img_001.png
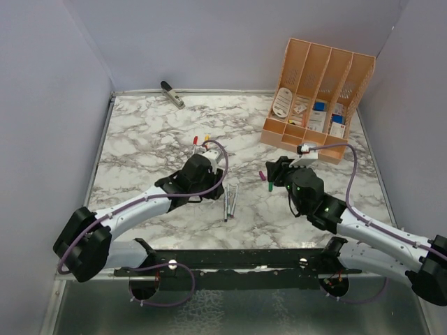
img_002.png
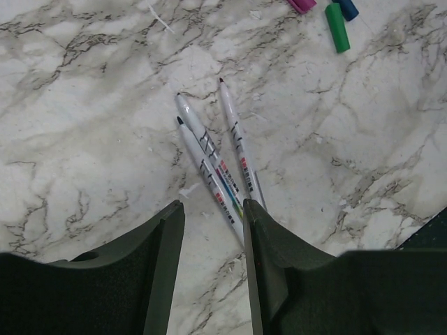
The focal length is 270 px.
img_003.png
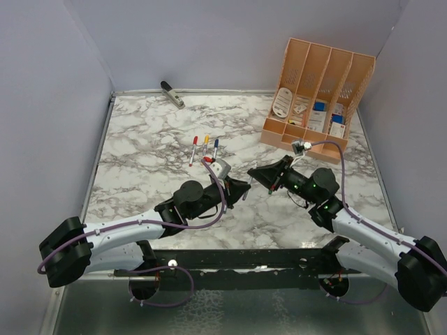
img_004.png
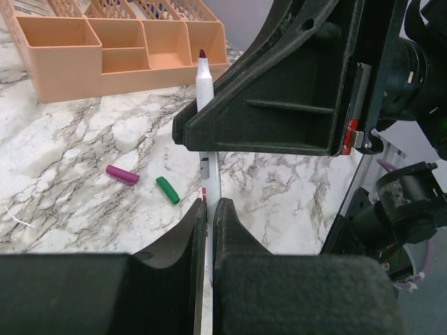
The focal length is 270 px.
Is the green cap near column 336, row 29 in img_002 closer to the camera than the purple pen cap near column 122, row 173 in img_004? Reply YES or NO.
YES
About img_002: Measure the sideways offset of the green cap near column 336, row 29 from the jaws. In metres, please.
right: 0.108 m
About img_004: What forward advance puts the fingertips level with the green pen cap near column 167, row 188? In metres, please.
approximately 0.134 m
